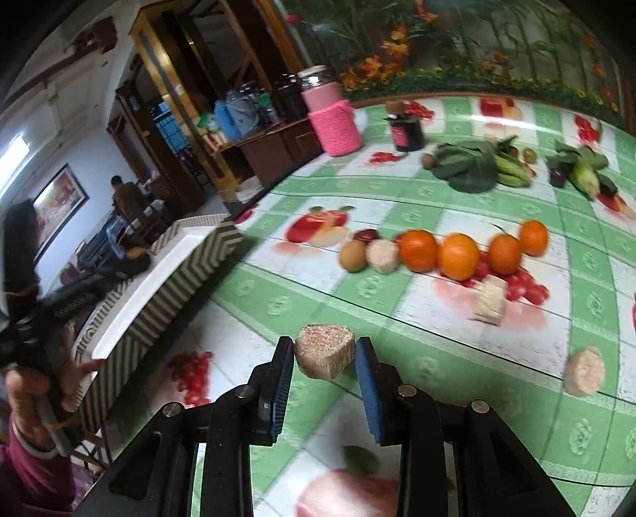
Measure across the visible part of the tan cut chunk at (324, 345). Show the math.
Physical size ≈ 2.8 cm
Opposite edges: (324, 324), (324, 379)
Apparent size = 379 − 324 = 55 px
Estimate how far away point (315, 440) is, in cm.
12.8
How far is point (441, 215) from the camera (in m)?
0.221
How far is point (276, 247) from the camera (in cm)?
28.7
